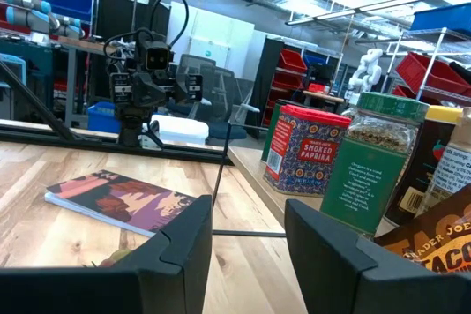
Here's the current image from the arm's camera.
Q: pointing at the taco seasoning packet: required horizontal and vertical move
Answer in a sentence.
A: Centering the claw on the taco seasoning packet means moving it 0.133 m to the right and 0.054 m down.
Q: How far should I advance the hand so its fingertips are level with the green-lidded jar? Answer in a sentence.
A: The approach-axis offset between the TCP and the green-lidded jar is 0.090 m.
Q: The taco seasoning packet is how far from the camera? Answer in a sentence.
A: Looking through the camera, the taco seasoning packet is about 0.179 m away.
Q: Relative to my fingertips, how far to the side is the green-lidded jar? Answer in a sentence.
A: The sideways correction needed to align the end effector with the green-lidded jar is 0.094 m to the right.
